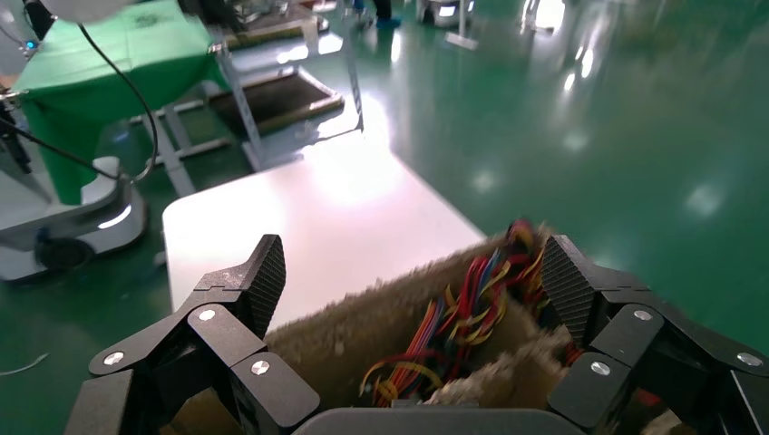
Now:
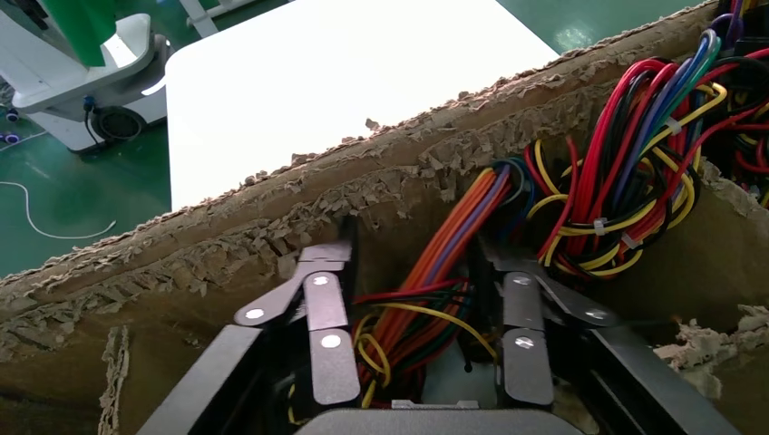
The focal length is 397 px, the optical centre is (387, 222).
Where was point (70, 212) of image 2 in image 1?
out of view
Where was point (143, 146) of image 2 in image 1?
[88, 275]
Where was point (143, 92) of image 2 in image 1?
[100, 226]
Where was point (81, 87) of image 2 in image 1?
[38, 220]
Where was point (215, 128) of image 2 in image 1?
[210, 266]
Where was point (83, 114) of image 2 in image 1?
[32, 244]
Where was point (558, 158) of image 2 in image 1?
[454, 295]
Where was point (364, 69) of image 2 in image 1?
[330, 225]
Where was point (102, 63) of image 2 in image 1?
[78, 203]
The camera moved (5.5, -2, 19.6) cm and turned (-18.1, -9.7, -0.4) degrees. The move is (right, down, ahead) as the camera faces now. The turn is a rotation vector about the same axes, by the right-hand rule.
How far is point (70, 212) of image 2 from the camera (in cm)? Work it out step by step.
In image 1: out of view, so can't triangulate
Depth by eye: about 157.7 cm
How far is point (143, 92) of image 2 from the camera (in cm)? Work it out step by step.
In image 1: (100, 226)
Lens distortion: small
With the camera's turn undone = (100, 226) rotated by (18.1, 9.7, 0.4) degrees = (182, 101)
Shift in x = 182 - 143 = 39 px
Pixels from centre = 182 - 387 = -205 px
Depth = (focal length * move right - pixels from centre * move ahead) / shift = (397 * 5.5 - (-205) * 19.6) / 39 = (2183.5 - (-4018)) / 39 = 6201.5 / 39 = 159.0 cm
